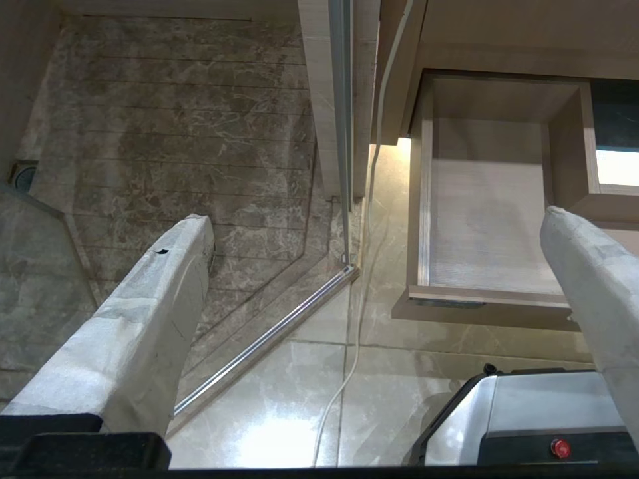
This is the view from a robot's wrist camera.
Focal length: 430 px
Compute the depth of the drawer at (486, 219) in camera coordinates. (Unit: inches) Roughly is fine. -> Around 30 in.
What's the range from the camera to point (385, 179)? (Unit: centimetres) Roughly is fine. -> Around 104 cm.
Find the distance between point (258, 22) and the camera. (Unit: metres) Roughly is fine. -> Around 1.21 m.
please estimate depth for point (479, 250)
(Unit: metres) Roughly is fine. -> Around 0.75 m.
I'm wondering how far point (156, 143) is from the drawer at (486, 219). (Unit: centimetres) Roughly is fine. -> Around 81 cm.
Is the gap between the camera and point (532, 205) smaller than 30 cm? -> No.
